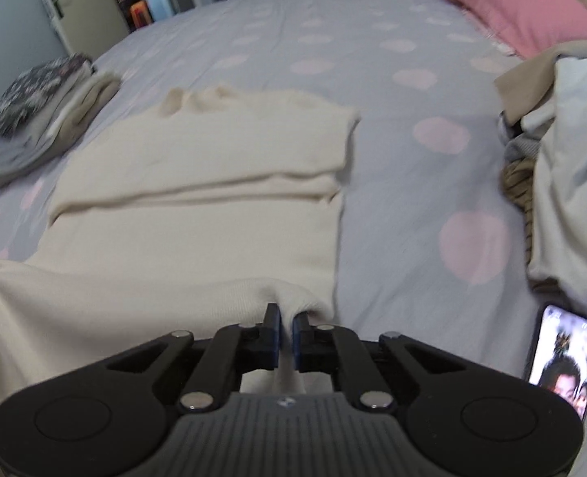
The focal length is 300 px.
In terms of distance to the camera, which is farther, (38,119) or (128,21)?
(128,21)

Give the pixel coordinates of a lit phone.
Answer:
[562,364]

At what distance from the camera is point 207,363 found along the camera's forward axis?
71 millimetres

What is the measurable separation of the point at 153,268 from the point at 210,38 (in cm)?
74.3

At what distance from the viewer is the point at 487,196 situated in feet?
0.82

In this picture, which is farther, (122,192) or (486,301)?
(122,192)

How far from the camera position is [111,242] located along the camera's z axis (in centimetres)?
28.8

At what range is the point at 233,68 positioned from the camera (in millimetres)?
514

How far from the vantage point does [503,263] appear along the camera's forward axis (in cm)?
20.9

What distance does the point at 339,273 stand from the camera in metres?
0.23

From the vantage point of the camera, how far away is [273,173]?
287mm

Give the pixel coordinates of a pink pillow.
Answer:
(508, 6)

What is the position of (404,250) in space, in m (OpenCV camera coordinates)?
(0.089, 0.009, 0.234)

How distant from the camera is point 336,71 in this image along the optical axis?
1.437 ft

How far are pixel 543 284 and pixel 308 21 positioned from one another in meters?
0.77

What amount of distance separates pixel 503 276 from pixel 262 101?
355 millimetres

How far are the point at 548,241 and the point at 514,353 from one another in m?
0.09

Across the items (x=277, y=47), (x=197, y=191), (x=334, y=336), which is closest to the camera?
(x=334, y=336)

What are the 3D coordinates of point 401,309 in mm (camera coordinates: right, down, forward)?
(78, 51, 207)
